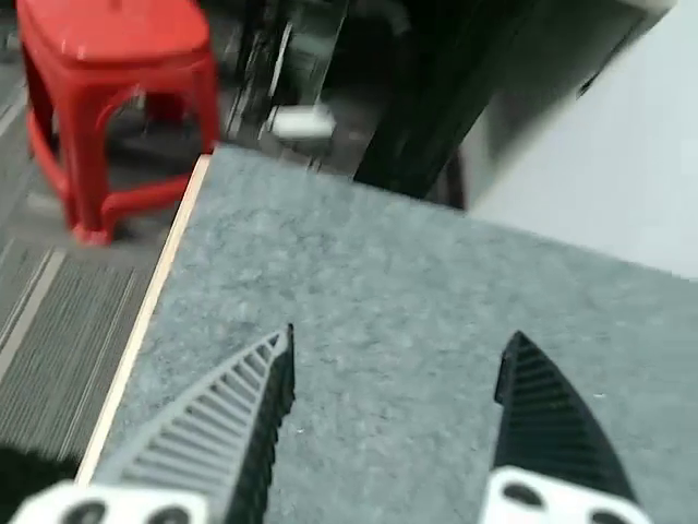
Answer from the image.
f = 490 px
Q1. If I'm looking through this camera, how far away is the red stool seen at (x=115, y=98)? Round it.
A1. 87 cm

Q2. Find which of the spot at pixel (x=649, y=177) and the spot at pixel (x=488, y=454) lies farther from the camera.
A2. the spot at pixel (x=649, y=177)

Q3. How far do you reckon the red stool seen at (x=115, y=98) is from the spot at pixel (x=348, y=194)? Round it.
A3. 73 cm

